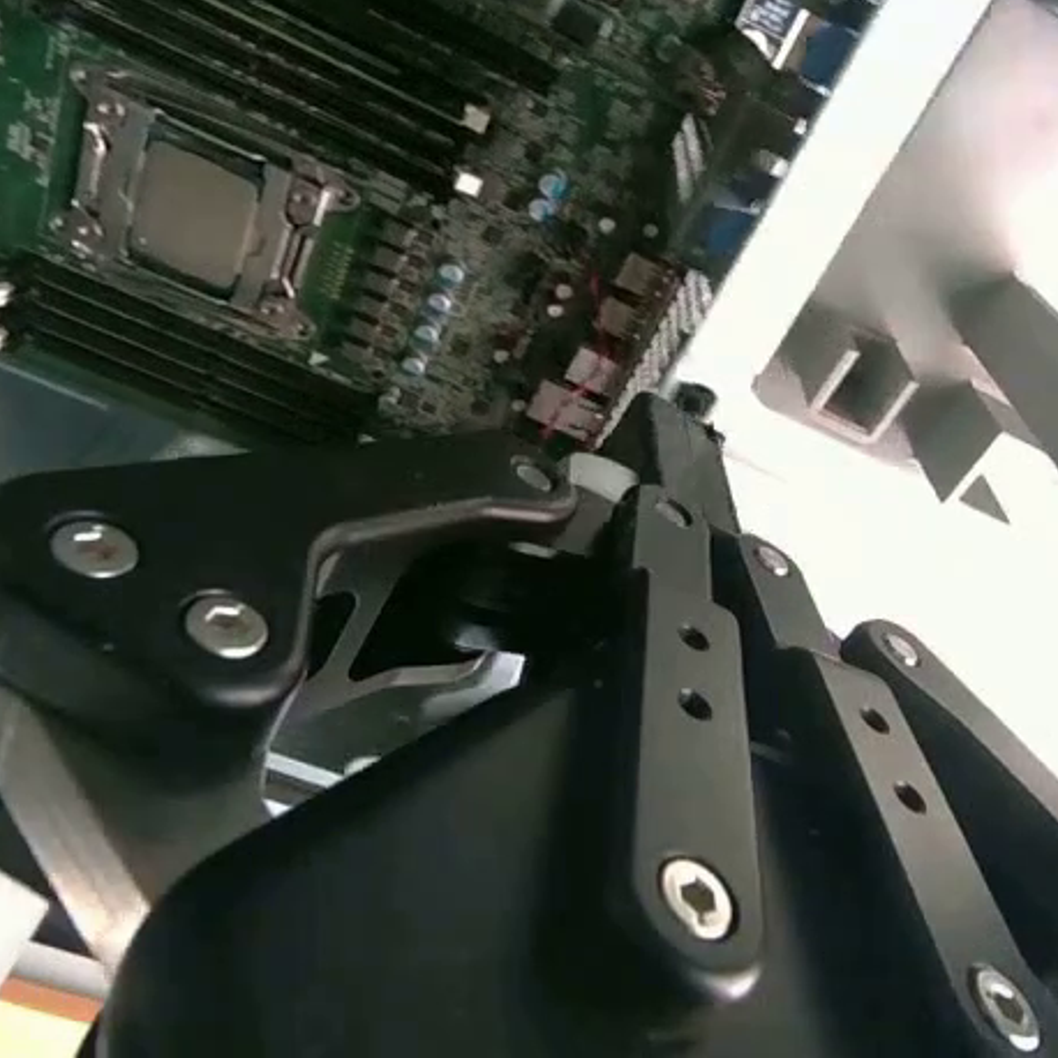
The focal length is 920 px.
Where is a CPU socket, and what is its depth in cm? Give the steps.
Location: (199, 213)
Edge pixels: (80, 163), (316, 243)
Apparent size = √((316 - 80)² + (243 - 163)²) = 249 px
Physical size ≈ 8.5 cm
Depth = focal length × physical size / apparent size = 920 × 8.5 / 249 = 31.4 cm
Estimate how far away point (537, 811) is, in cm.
7.5
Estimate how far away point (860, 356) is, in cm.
35.8
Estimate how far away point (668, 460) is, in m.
0.148
